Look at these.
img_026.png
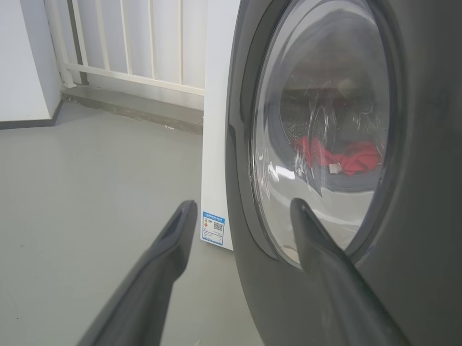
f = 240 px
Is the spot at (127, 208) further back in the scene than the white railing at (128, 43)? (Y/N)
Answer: N
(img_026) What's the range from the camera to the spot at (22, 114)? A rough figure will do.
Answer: roughly 1.22 m
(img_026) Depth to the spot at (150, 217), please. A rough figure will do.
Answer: roughly 0.77 m
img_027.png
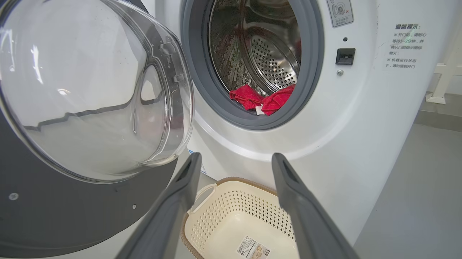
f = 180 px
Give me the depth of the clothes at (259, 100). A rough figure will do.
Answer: roughly 0.47 m
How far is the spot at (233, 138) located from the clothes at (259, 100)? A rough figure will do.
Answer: roughly 0.13 m
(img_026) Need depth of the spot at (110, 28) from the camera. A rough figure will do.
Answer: roughly 1.35 m
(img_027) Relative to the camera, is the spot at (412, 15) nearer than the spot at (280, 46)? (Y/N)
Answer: Y
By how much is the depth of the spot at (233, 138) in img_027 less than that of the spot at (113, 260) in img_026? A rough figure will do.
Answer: 0.11 m
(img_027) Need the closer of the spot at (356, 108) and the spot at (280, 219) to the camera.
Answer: the spot at (356, 108)
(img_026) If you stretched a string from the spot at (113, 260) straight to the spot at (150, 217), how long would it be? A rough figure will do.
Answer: roughly 0.18 m
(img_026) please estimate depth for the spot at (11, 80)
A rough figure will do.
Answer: roughly 1.14 m
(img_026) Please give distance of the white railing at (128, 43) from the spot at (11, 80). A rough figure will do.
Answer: roughly 0.59 m
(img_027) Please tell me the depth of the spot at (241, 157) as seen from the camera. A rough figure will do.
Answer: roughly 0.50 m
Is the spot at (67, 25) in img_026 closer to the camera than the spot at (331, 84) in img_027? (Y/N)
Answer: N
